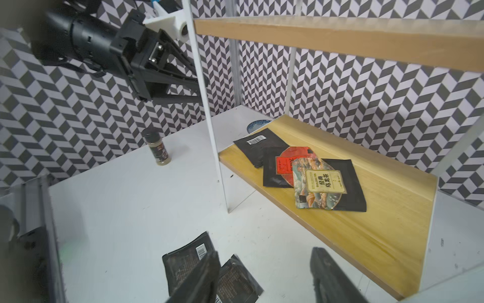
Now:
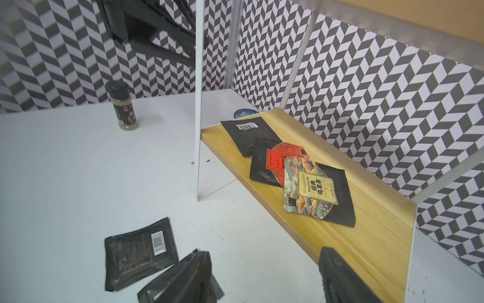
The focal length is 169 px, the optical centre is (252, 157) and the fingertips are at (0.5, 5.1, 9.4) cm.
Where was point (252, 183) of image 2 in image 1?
[266, 190]
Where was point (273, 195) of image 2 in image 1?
[286, 196]
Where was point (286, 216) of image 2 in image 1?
[299, 212]
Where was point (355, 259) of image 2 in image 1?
[369, 240]
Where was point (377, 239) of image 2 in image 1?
[392, 219]
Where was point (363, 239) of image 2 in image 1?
[376, 220]
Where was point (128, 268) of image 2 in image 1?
[183, 277]
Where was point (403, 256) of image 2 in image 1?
[422, 230]
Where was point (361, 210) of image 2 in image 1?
[373, 194]
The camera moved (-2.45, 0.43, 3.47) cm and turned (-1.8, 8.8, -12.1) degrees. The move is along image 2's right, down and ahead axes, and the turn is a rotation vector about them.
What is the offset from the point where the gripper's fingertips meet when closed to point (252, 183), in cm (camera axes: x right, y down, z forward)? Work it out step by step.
In image 1: (266, 190)
Lens distortion: small
Corrected for the turn = (266, 190) rotated by (1.8, -8.8, 12.1) degrees = (234, 184)
Shift in x = 234 − 252 = -18 px
Pixels from centre = 234 − 252 = -18 px
Depth = (focal length × move right − pixels from centre × move ahead) / shift = (169 × (-2.45) − (-18) × 3.47) / (-18) = (-414.05 − (-62.46)) / (-18) = -351.59 / (-18) = 19.5 cm
Right of the camera ≈ 0.0 cm
Down from the camera ≈ 2.8 cm
From the fingertips = (right, down, depth) − fingertips = (0.0, 2.8, 19.5) − (0.5, 5.1, 9.4) = (-0.5, -2.3, 10.1) cm
Between the fingers? no
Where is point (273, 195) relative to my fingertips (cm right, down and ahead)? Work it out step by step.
In image 1: (286, 196)
Lens distortion: small
Corrected for the turn = (286, 196) rotated by (1.8, -8.8, 12.1) degrees = (252, 193)
Shift in x = 252 − 273 = -21 px
Pixels from centre = 252 − 252 = 0 px
Depth = (focal length × move right − pixels from centre × move ahead) / shift = (169 × (-2.45) − 0 × 3.47) / (-21) = (-414.05 − 0) / (-21) = -414.05 / (-21) = 19.7 cm
Right of the camera ≈ 2.5 cm
Down from the camera ≈ 4.1 cm
From the fingertips = (right, down, depth) − fingertips = (2.5, 4.1, 19.7) − (0.5, 5.1, 9.4) = (2.0, -1.0, 10.3) cm
Between the fingers? no
